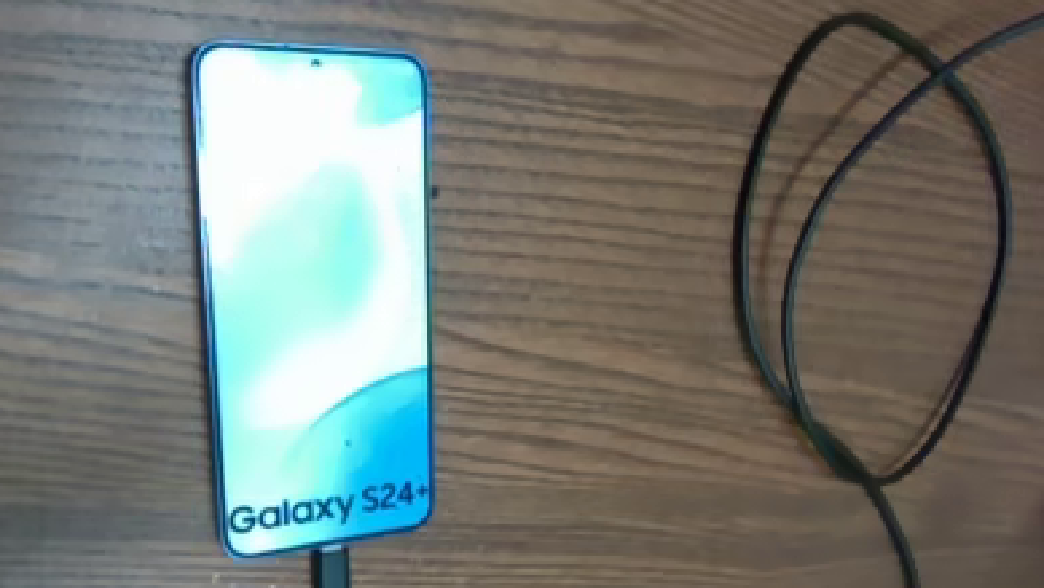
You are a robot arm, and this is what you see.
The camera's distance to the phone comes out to 264 mm.
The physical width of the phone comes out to 73 mm.
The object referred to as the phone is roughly 157 mm long.
